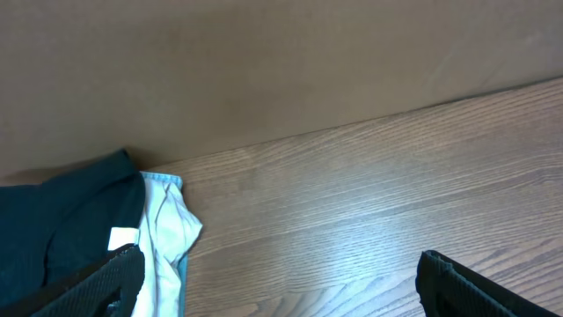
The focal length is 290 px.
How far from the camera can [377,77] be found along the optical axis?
388 millimetres

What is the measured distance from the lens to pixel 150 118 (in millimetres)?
358

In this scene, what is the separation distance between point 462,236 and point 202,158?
43.9 centimetres

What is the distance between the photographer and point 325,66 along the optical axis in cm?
34.1

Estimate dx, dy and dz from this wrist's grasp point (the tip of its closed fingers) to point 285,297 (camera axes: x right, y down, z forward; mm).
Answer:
(5, 167, 319)

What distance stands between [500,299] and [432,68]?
1.337ft

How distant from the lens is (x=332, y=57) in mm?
327

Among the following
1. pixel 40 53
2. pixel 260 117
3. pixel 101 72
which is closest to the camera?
pixel 40 53

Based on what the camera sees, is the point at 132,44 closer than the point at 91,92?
Yes

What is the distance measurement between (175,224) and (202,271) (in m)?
0.095

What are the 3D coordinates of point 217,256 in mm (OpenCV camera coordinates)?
(-101, 152, 444)

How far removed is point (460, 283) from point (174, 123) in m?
0.374

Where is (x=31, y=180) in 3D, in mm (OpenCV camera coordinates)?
(-400, 35, 450)

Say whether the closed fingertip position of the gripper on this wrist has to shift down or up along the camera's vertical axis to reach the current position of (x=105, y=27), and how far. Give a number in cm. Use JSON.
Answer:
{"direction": "up", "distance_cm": 13.9}

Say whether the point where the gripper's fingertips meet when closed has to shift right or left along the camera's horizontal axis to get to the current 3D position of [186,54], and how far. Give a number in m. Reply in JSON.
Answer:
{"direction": "left", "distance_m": 0.092}

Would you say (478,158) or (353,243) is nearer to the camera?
(353,243)

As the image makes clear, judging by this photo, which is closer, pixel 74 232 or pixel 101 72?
pixel 101 72

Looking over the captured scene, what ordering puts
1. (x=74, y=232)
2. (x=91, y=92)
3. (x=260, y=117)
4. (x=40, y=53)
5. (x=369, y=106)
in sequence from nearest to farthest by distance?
(x=40, y=53), (x=91, y=92), (x=74, y=232), (x=260, y=117), (x=369, y=106)

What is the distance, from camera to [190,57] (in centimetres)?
27.9

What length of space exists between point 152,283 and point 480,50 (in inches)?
20.87

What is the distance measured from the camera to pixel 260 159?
0.505m

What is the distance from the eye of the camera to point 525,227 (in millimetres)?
427

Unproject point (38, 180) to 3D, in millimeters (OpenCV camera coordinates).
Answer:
(-390, 33, 452)

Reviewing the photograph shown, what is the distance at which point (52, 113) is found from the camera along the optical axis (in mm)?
309

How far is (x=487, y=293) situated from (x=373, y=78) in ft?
1.191

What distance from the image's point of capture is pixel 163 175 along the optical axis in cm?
43.2

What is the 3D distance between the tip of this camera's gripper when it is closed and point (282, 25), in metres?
0.234
